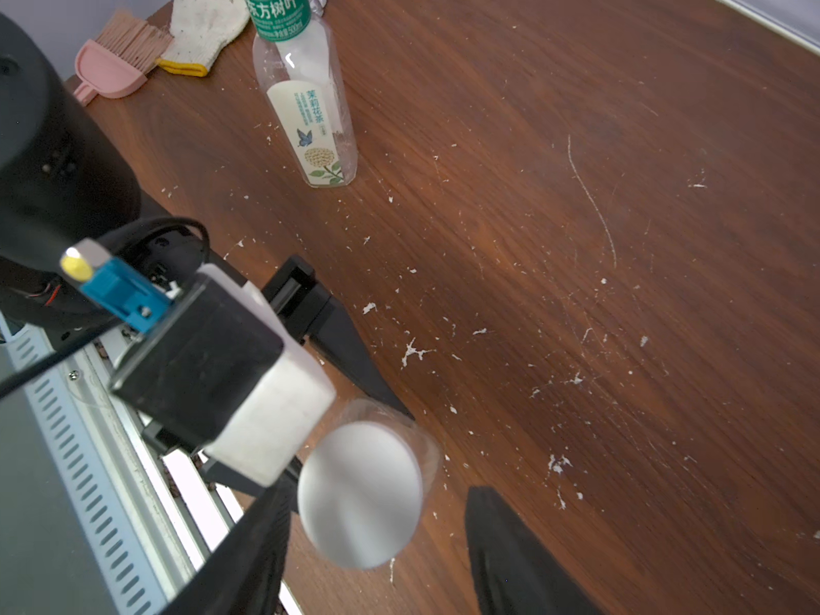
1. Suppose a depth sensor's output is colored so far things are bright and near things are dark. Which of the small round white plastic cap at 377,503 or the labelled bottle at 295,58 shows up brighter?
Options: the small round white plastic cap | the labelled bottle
the labelled bottle
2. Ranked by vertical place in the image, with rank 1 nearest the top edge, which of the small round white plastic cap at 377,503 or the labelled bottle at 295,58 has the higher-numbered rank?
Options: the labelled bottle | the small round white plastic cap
the small round white plastic cap
